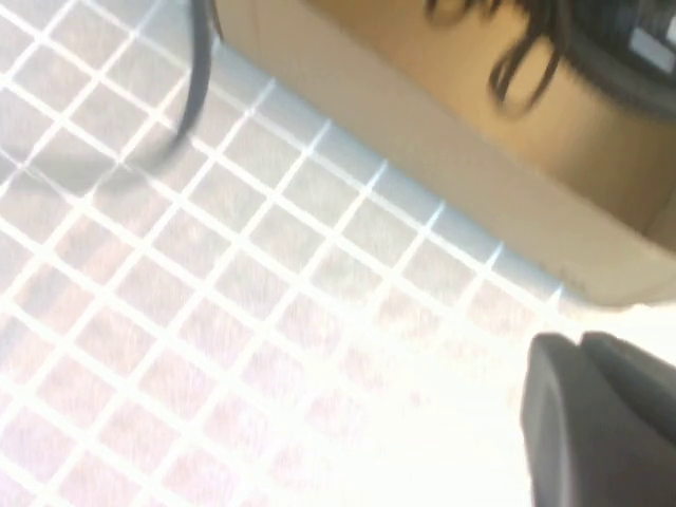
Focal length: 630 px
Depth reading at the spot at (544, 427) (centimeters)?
8.5 centimeters.
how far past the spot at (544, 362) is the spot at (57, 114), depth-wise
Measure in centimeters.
32.3 centimeters.
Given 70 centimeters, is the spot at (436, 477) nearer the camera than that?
Yes.
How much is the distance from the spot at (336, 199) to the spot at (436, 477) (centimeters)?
19.1 centimeters.
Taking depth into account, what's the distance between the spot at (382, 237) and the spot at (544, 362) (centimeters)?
32.5 centimeters.
